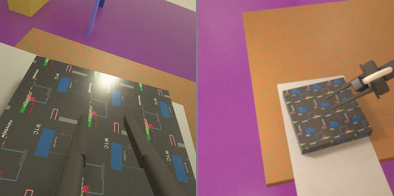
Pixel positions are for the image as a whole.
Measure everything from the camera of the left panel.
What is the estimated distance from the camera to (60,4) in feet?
6.42

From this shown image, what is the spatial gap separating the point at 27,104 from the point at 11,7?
1996 mm

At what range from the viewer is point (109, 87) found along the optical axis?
195 millimetres

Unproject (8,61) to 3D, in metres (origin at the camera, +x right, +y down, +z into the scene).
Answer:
(-0.141, -0.058, 0.207)

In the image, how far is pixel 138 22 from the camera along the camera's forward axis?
7.682 feet

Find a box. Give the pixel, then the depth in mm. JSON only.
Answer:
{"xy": [42, 143], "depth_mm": 133}

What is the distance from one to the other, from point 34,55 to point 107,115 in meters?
0.17

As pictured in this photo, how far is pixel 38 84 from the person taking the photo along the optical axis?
164 mm

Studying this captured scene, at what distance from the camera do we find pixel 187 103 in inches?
10.80

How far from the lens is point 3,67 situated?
20.0cm

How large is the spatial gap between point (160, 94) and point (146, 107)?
40 mm

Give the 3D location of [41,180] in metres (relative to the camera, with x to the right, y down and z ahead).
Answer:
(-0.046, 0.067, 0.119)

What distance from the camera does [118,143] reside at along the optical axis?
0.15m

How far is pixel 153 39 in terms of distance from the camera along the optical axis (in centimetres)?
213.9
